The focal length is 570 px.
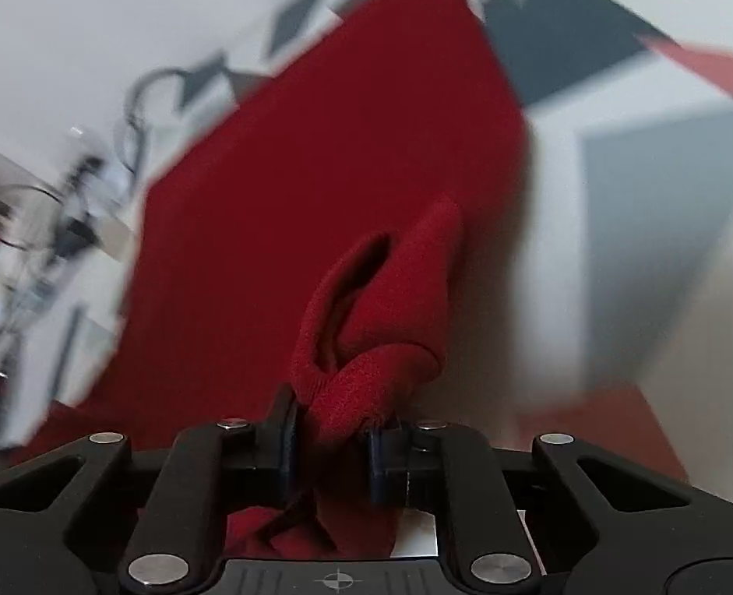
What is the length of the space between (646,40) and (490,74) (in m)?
0.106

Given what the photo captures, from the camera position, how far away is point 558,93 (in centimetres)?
31.6

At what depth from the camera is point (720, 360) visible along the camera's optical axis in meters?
0.203

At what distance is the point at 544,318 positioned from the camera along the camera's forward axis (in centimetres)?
26.6

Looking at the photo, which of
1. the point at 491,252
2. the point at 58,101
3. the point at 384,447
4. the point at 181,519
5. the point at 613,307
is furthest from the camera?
the point at 58,101

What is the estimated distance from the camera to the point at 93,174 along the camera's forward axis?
34.41 inches

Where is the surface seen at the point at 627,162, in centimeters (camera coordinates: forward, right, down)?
(26.8, 13.0, -6.5)

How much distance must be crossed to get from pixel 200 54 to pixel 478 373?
26.05 inches

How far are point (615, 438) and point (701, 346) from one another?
0.050 meters

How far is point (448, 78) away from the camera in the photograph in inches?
14.60

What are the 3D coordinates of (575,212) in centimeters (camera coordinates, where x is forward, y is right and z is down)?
(27.8, 10.4, -4.1)

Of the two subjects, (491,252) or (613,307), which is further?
(491,252)

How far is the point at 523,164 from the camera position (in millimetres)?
313

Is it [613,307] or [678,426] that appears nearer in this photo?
[678,426]

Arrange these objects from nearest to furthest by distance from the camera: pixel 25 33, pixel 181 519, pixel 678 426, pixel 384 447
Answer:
1. pixel 181 519
2. pixel 384 447
3. pixel 678 426
4. pixel 25 33

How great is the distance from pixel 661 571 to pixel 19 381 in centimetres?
80.4

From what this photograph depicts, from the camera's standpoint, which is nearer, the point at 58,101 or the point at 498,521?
the point at 498,521

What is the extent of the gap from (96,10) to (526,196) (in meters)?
0.672

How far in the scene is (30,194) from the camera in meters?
0.946

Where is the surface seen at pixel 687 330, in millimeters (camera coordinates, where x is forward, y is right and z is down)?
(217, 132, 15)

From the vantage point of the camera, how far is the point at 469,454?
0.091m

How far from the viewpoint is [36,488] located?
0.074m

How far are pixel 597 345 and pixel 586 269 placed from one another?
0.128 ft
